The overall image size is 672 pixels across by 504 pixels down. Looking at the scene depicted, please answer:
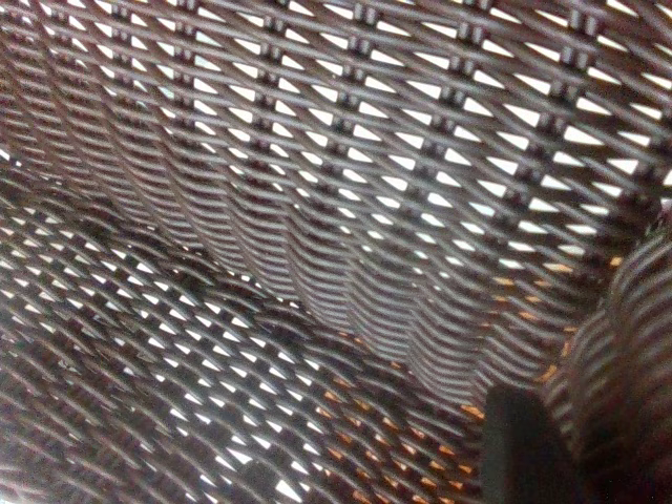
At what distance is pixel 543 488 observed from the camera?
0.287 feet

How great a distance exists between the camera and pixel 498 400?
116 mm

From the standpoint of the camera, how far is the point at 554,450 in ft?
0.32

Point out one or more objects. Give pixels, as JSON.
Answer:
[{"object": "black basket", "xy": [336, 210]}]
